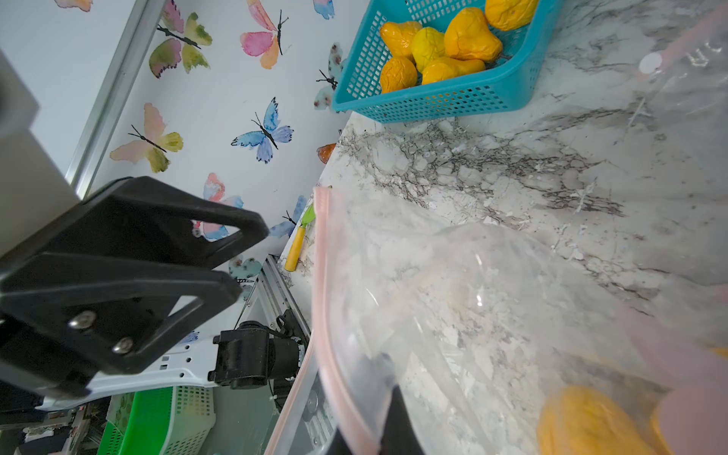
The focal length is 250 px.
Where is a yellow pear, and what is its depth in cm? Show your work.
Position in the image: (471, 41)
Edge pixels: (445, 32), (494, 35)
Apparent size = √((494 - 445)² + (35 - 32)²) = 49 px
True size ≈ 6.7 cm
Depth = focal length · true size / apparent size = 250 · 6.7 / 49 = 34.2 cm
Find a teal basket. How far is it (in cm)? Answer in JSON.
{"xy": [501, 90], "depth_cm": 28.9}
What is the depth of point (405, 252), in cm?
39.1
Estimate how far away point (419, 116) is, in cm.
43.4
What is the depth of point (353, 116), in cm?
61.5
